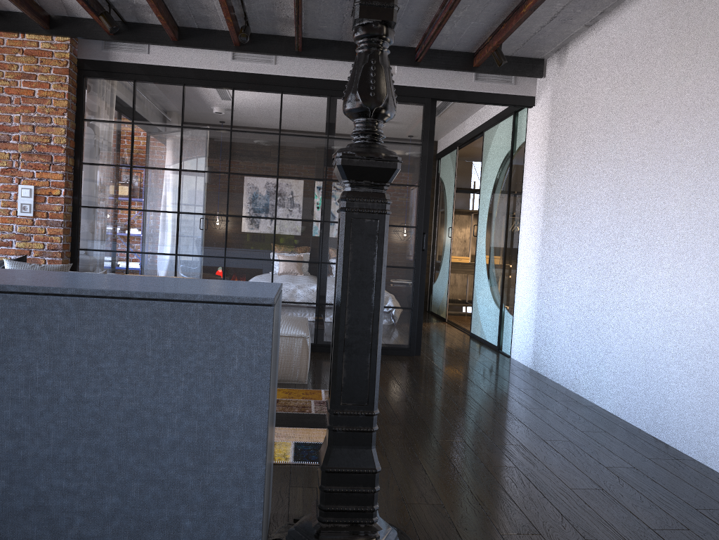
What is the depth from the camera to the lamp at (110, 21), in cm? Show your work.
Opposite edges: (103, 11), (115, 33)
True span across the line of sight ≈ 19.4 cm
Span in pixels = √((115 − 103)² + (33 − 11)²) = 25 px
Focal length ≈ 620 px
Distance = focal length × true span / span in pixels = 620 × 19.4 / 25 = 481.1 cm
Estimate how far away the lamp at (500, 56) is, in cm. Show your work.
Opposite edges: (496, 49), (502, 65)
True span across the line of sight ≈ 14.3 cm
Span in pixels = √((502 − 496)² + (65 − 49)²) = 17 px
Distance = focal length × true span / span in pixels = 620 × 14.3 / 17 = 521.5 cm
